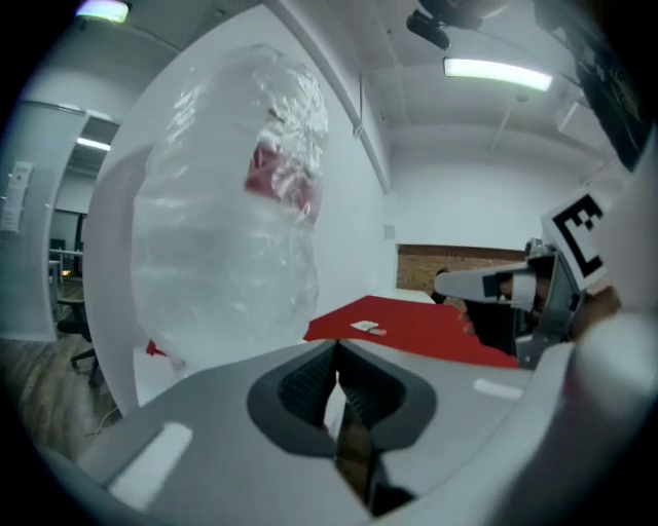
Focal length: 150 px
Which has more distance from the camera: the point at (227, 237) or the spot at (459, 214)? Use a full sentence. Given the spot at (459, 214) and the point at (227, 237), the farther one from the lens is the spot at (459, 214).
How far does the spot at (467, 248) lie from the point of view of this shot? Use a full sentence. The spot at (467, 248) is at a depth of 1.690 m.
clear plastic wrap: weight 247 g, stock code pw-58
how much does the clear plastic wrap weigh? 247 g
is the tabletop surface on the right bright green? no, it's red
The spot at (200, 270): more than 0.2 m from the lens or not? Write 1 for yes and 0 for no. 0
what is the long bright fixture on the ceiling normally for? lighting up the room
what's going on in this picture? a gripper camera looks out over a red surface in a white-walled room, with a big piece of clear bubbly plastic hanging on the left and another device with a black and white square marker on the right.
